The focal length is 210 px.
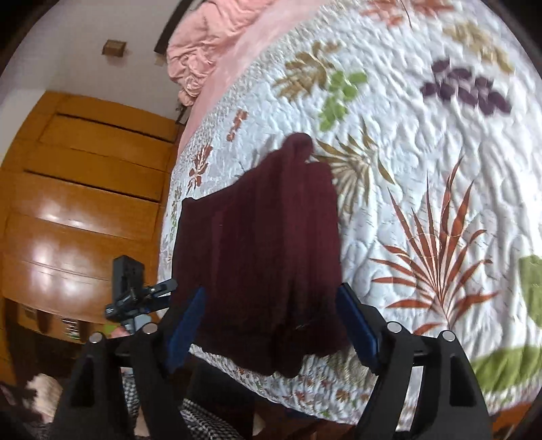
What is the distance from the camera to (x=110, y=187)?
1501 millimetres

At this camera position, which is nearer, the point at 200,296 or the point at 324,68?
the point at 200,296

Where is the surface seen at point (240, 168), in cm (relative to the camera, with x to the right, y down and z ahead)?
(-5.1, -10.4, 33.1)

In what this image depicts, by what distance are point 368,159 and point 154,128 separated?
8.305 feet

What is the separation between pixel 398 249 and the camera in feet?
0.409

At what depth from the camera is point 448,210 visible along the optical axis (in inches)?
3.92

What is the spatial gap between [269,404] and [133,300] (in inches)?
10.84

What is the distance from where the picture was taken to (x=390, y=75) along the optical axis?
5.43 inches

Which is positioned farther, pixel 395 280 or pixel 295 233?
pixel 295 233

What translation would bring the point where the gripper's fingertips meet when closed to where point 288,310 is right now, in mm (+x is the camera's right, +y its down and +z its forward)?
(13, 26, 25)

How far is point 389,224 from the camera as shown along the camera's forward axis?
134 mm

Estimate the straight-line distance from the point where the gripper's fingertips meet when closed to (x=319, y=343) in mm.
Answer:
67

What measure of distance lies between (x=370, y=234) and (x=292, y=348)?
0.371 ft

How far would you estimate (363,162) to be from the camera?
158mm

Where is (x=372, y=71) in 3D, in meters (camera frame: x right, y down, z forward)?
(0.110, -0.173, 0.154)

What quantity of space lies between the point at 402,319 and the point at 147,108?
279.7 cm

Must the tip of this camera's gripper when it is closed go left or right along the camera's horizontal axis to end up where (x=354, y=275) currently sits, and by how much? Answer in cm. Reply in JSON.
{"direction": "right", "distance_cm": 6.3}

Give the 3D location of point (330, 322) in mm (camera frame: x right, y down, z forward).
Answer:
(46, 70, 143)

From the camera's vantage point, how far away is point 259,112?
32.1 cm

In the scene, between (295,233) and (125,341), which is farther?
(295,233)

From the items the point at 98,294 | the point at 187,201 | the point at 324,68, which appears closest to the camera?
the point at 324,68

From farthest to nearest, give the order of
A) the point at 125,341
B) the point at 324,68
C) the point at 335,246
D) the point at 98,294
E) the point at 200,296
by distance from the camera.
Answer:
the point at 98,294, the point at 324,68, the point at 335,246, the point at 200,296, the point at 125,341

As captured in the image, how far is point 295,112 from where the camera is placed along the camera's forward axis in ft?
0.803

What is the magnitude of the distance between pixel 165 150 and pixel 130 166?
1.486 feet

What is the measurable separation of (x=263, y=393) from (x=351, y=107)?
0.335 metres

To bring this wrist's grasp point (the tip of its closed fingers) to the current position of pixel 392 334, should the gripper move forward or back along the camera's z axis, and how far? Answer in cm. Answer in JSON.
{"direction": "back", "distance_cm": 6.5}

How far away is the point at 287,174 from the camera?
0.573 ft
